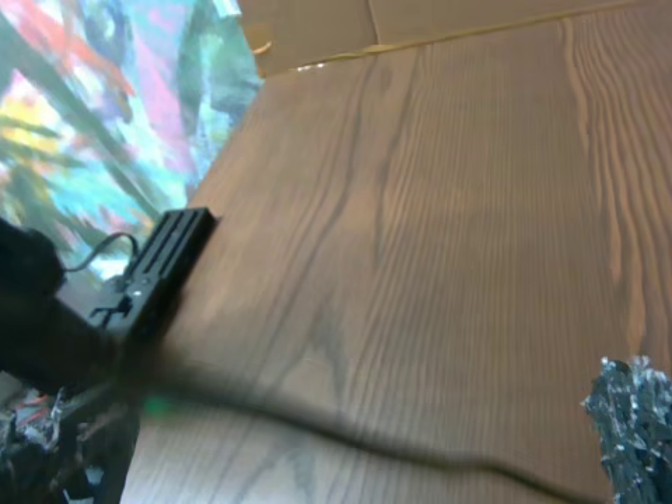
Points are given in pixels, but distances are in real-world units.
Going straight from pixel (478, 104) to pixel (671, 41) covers 21.7 cm.
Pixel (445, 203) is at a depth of 42.3 cm.
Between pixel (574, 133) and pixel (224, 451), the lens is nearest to pixel (224, 451).
